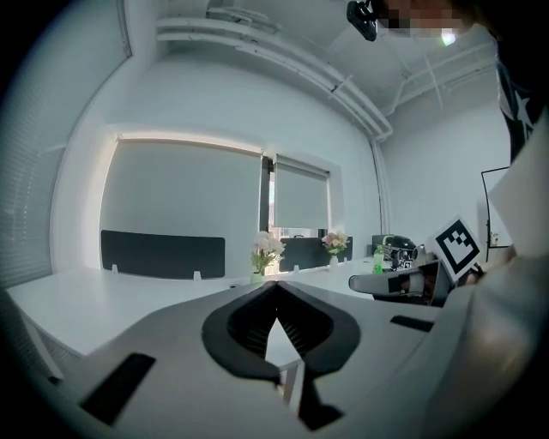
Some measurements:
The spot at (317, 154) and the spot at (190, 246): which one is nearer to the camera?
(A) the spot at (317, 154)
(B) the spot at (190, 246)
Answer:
B
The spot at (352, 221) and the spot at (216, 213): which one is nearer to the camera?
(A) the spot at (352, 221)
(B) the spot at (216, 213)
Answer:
B
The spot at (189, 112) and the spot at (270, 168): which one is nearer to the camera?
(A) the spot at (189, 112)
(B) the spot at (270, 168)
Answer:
A
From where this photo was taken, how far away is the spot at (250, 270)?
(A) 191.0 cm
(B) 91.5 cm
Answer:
B
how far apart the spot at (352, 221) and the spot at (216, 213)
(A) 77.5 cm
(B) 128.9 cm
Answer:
B
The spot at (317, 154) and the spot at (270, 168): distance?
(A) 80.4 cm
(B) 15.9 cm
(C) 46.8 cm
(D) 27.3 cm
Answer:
C
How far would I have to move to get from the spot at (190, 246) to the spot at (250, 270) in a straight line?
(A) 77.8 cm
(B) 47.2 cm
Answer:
B
